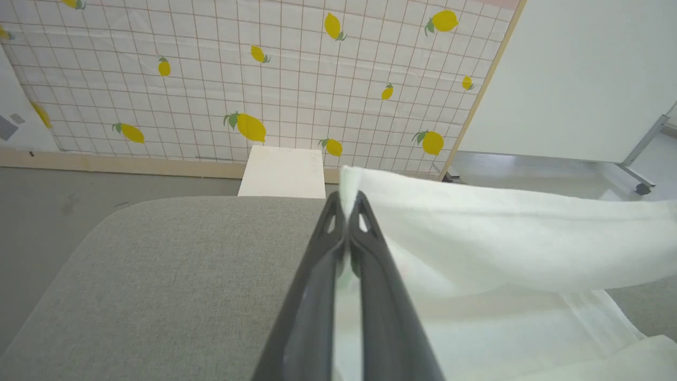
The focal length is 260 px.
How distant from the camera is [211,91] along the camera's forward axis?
701 mm

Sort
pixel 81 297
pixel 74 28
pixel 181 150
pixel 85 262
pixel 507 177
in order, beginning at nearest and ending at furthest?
pixel 81 297, pixel 85 262, pixel 74 28, pixel 181 150, pixel 507 177

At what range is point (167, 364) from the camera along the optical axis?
202 millimetres

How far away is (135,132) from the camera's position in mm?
752

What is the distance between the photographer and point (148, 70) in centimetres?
64.6

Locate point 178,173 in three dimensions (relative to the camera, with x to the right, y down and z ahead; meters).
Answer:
(-0.536, -0.056, 0.867)

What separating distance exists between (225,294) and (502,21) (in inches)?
34.41

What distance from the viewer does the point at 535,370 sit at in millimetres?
232

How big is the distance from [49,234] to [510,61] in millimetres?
1529

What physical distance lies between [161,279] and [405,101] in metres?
0.74

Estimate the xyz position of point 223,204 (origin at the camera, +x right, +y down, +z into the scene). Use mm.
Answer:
(-153, 18, 348)

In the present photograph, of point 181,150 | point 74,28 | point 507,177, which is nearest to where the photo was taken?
point 74,28

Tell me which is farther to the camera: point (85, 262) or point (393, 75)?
point (393, 75)

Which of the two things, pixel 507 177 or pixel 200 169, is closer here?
pixel 200 169

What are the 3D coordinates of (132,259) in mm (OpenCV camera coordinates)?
(-215, 72, 270)

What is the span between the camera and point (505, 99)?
1015 millimetres

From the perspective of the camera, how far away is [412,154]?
91.5 cm

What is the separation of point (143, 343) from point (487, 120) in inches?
48.47

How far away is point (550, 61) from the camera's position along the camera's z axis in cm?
93.3

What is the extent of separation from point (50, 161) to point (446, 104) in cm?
125.7

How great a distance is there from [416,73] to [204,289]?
73.1 centimetres

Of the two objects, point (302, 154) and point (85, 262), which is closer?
point (85, 262)

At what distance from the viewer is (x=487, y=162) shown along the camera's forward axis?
124.6 centimetres
